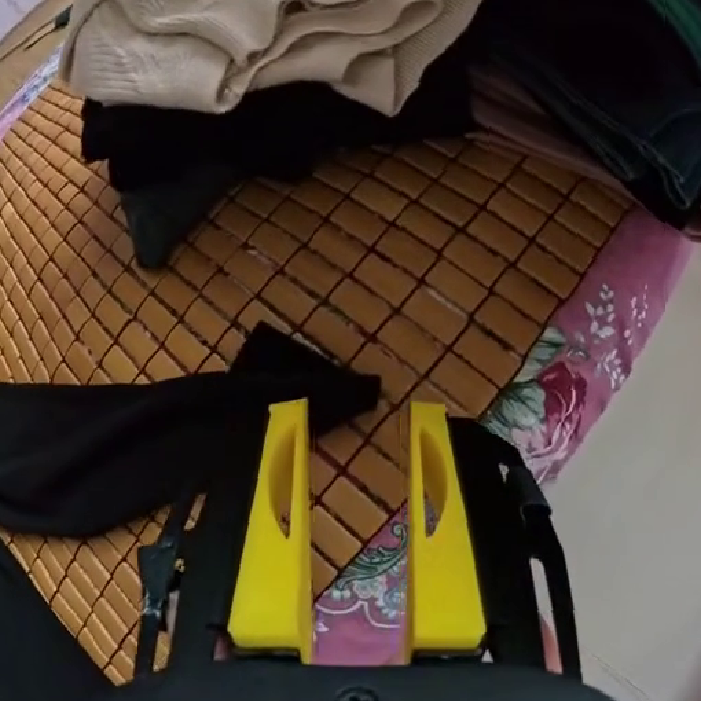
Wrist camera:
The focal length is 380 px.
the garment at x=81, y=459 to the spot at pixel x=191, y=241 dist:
8.5 inches
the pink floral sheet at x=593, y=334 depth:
10.0 inches
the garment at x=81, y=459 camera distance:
10.9 inches
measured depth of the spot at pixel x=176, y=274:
12.5 inches
